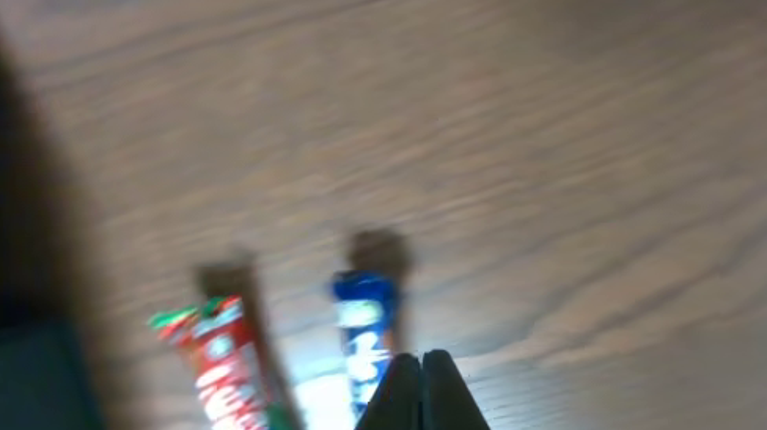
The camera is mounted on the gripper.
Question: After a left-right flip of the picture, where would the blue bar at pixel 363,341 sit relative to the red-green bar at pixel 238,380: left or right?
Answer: left

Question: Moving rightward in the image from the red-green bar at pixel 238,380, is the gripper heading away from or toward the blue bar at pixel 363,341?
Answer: toward

